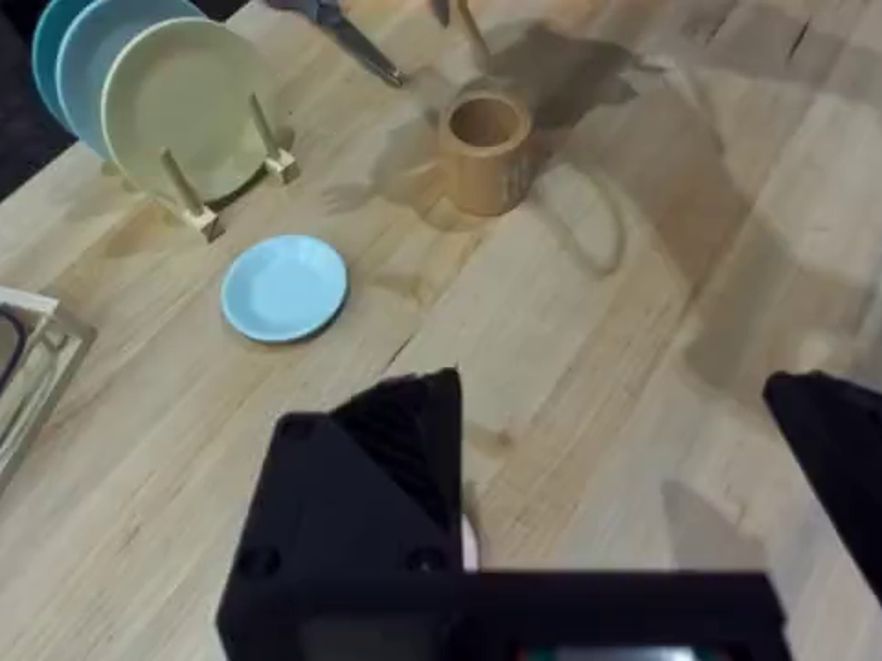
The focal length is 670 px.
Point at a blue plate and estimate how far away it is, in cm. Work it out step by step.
Position in the image: (287, 289)
Endpoints: (221, 290), (348, 290)
Size in pixels = 348 - 221 = 127 px
Actual size ≈ 8.1 cm
Distance = focal length × actual size / size in pixels = 670 × 8.1 / 127 = 42.7 cm
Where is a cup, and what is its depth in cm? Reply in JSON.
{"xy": [486, 151], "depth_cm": 40.7}
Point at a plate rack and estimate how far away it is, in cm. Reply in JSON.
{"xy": [199, 215], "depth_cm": 44.5}
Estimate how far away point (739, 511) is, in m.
0.353
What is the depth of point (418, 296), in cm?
42.8
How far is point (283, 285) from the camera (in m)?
0.431
